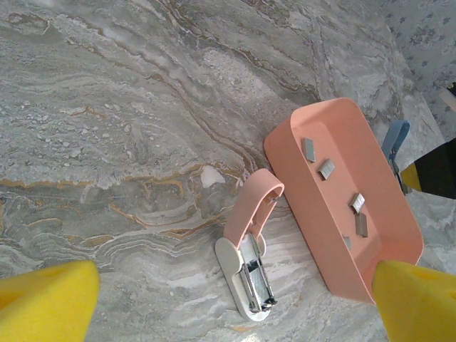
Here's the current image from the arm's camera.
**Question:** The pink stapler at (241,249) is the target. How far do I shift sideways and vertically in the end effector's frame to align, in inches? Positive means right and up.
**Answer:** (0.2, -2.3)

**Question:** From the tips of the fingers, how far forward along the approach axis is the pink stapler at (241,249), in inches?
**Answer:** 3.2

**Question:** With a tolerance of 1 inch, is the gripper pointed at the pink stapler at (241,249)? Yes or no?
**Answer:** No

